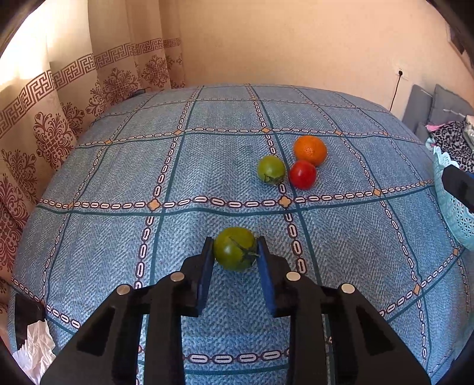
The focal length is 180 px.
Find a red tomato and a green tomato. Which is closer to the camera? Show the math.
Red tomato: pixel (302, 174), depth ≈ 16.7 cm
Green tomato: pixel (235, 248), depth ≈ 10.4 cm
Compare the depths: 10.4 < 16.7
Answer: green tomato
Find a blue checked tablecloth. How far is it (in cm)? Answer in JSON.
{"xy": [118, 237], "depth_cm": 13.9}
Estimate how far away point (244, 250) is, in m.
0.104
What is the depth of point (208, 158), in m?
0.205
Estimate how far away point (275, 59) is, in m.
0.819
